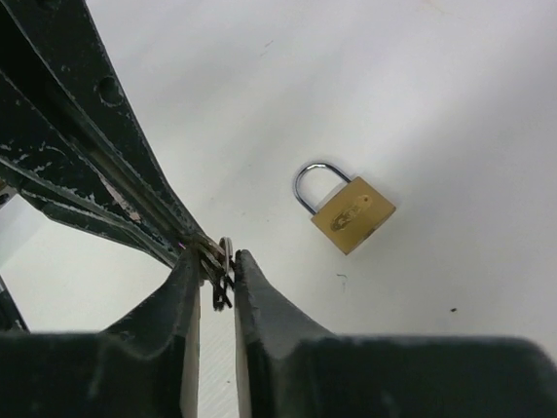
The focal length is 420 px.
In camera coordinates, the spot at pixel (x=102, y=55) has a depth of 122 mm.
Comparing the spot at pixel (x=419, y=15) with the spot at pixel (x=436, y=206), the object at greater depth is the spot at pixel (x=419, y=15).
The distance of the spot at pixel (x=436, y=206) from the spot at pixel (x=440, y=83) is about 142 mm.
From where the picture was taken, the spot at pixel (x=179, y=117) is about 530 mm away.
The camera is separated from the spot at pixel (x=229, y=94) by 528 mm.
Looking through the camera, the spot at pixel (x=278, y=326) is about 82 mm away.
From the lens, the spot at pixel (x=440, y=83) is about 479 mm away.
